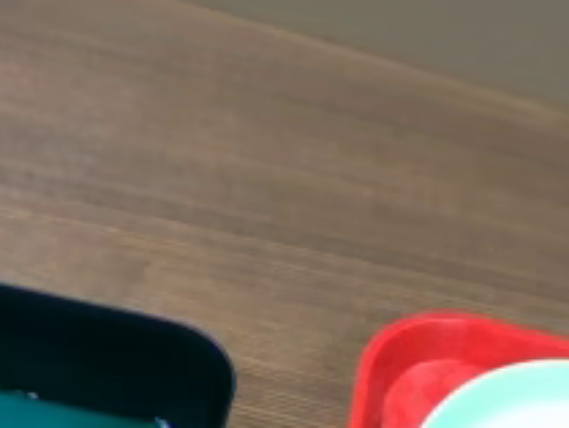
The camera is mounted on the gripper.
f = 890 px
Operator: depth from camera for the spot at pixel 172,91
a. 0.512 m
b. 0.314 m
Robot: a
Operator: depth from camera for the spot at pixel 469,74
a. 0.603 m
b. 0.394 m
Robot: a
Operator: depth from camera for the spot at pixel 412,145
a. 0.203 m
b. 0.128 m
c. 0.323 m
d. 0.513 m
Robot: d
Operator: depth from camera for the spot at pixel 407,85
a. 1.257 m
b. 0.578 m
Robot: b
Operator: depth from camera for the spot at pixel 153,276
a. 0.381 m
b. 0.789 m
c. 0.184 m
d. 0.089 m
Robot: a
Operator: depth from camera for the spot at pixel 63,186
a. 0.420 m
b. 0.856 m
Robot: a
